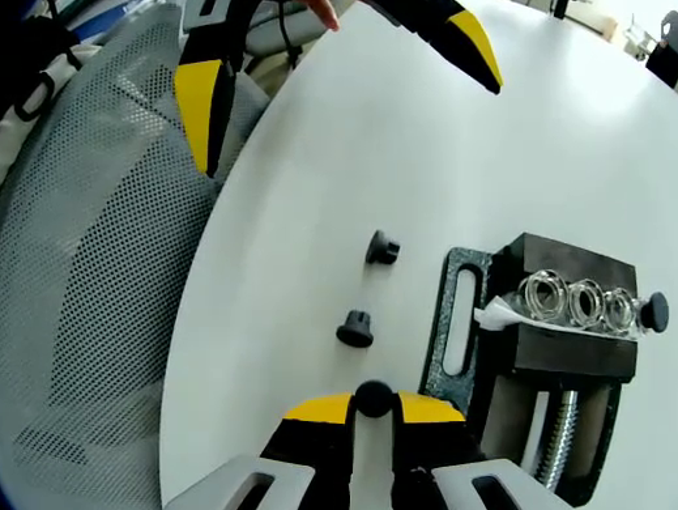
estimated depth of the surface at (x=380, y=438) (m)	0.120
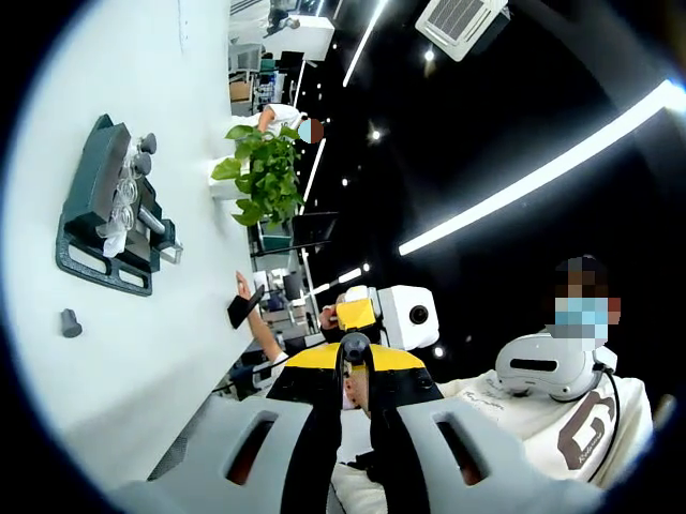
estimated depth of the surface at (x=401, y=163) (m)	3.386
